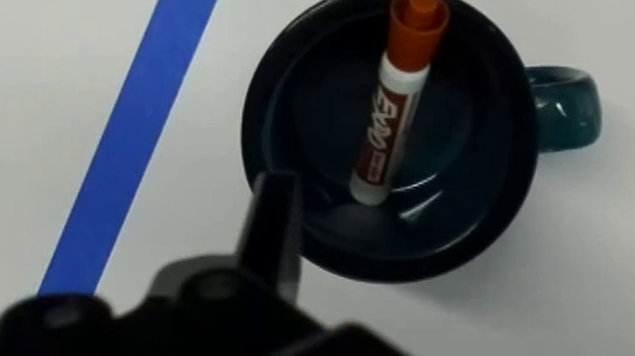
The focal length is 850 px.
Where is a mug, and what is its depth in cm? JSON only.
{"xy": [506, 113], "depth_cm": 29.7}
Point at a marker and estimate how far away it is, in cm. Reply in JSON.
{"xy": [418, 8], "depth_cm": 27.1}
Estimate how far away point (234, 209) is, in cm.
39.0
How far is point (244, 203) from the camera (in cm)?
39.0
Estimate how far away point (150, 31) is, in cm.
37.9
